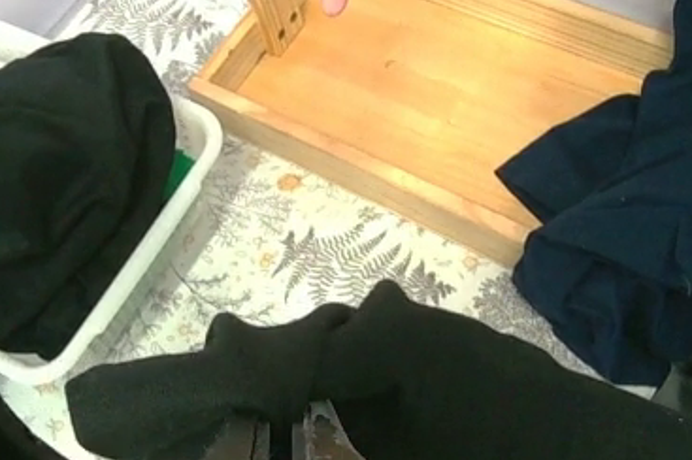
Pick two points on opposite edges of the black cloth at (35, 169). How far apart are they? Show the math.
Actual span ≈ 21.0 cm
Endpoints: (10, 65), (75, 333)
Span in the image = √((75 - 10)² + (333 - 65)²) = 276 px
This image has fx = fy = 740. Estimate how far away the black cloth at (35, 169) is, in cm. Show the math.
Distance = focal length · actual span / span in the image = 740 · 21.0 / 276 = 56.3 cm
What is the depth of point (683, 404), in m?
0.534
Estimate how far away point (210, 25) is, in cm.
78.6
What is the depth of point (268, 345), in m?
0.141
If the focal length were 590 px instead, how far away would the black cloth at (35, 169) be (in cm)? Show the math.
Distance = focal length · actual span / span in the image = 590 · 21.0 / 276 = 44.9 cm
